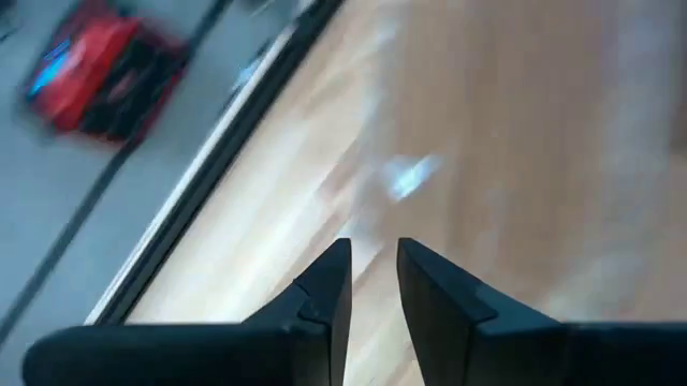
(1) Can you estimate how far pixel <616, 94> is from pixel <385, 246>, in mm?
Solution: 258 mm
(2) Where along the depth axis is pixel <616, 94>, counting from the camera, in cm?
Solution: 32.0 cm
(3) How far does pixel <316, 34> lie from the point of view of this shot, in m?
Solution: 0.383 m
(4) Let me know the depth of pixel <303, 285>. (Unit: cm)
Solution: 7.2 cm
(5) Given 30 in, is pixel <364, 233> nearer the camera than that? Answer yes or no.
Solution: Yes
